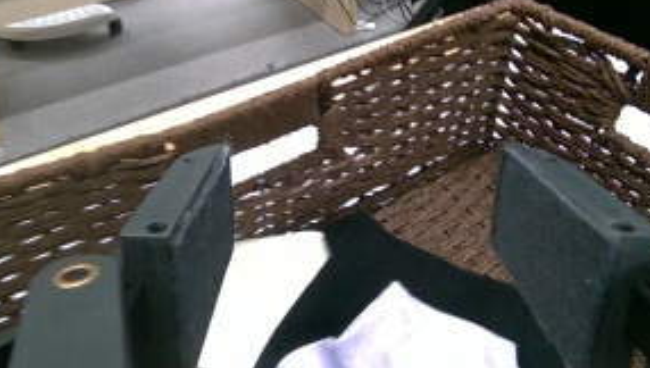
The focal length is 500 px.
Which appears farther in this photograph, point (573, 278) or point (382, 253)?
point (382, 253)

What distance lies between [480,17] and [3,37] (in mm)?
1927

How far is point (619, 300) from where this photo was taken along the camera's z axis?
72mm

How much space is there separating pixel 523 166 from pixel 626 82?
22.0 cm

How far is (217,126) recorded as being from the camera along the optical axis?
9.36 inches

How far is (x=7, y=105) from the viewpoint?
5.009ft

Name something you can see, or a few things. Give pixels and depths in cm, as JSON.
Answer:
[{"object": "basket wall", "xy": [421, 107], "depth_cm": 30.9}, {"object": "white cloth", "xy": [398, 366], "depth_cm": 19.2}]

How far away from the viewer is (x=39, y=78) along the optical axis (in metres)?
1.634

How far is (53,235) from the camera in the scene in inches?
8.83

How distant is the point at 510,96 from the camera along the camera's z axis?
340 millimetres

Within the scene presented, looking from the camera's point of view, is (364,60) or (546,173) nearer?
(546,173)

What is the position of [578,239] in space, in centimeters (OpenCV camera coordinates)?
(3.9, 0.8, 7.7)

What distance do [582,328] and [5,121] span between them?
1.741 meters

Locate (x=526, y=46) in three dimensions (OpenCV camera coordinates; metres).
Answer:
(0.127, -0.087, 0.309)

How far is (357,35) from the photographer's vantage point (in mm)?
1769

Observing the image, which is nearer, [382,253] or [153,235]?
[153,235]

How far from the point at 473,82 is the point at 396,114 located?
0.206 feet

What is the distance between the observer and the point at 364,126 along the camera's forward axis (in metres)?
0.292
